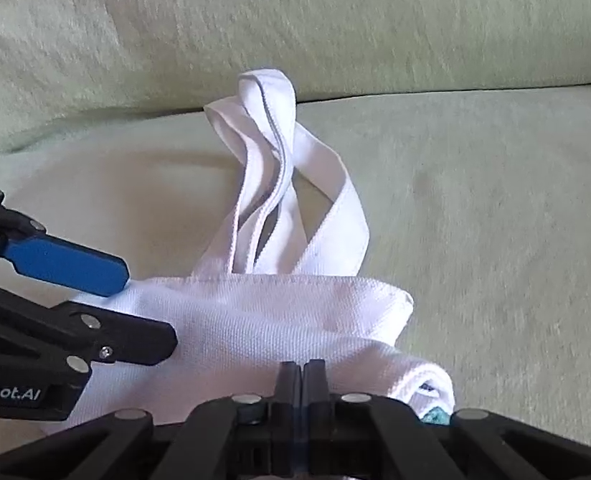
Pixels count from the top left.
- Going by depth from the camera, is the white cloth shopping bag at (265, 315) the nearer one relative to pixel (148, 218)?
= yes
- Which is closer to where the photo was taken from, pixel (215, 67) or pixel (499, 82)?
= pixel (499, 82)
